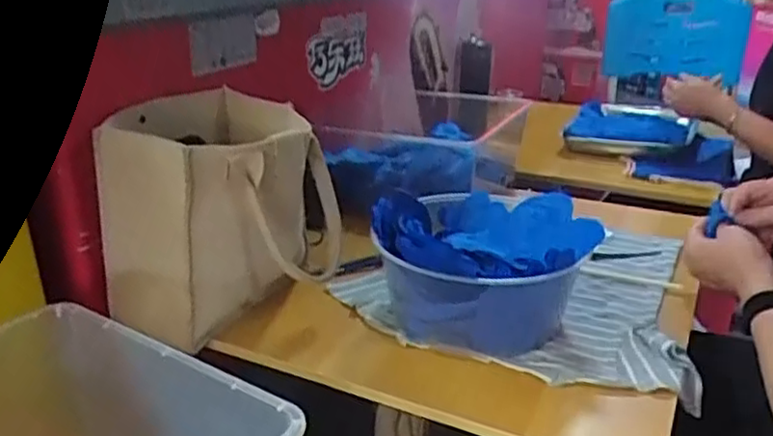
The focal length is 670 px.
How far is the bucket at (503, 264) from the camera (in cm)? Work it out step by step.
Edge pixels: (370, 234), (606, 234)
True size ≈ 25.5 cm
Apparent size = 606 − 370 = 236 px
Distance = focal length × true size ÷ apparent size = 670 × 25.5 ÷ 236 = 72.4 cm
